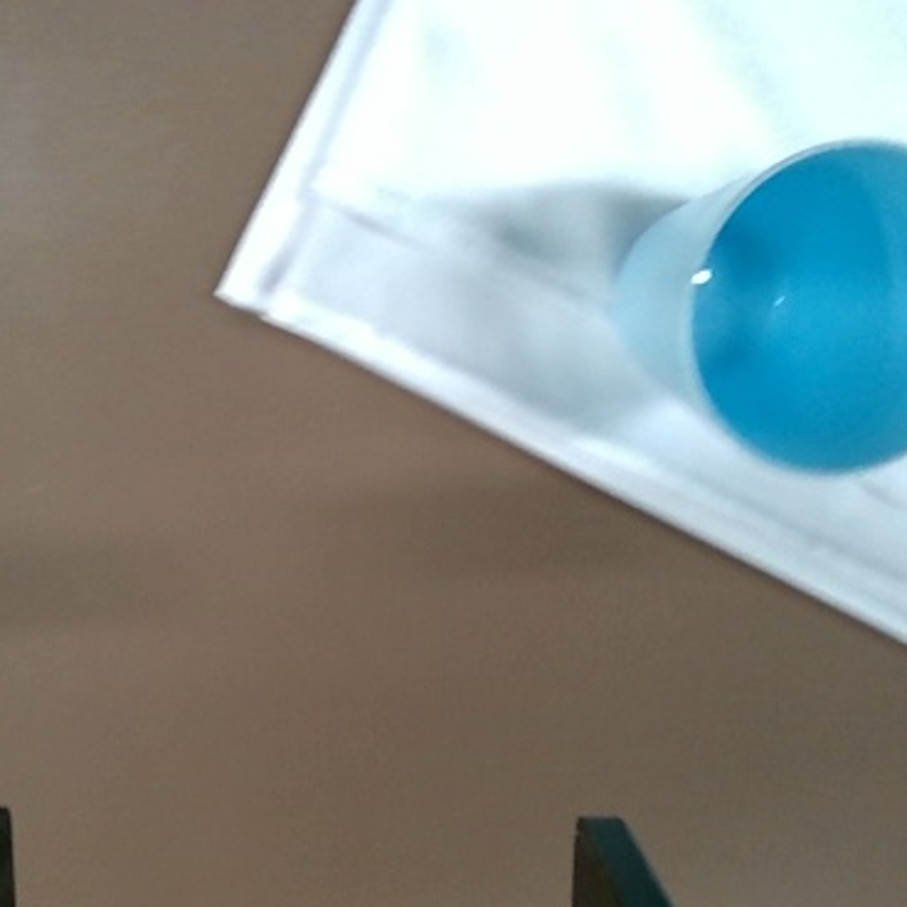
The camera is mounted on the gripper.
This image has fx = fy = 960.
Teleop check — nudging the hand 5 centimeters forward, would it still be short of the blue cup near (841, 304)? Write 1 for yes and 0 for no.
1
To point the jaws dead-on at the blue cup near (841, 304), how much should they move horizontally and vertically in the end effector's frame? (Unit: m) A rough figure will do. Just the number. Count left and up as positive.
[-0.15, 0.11]
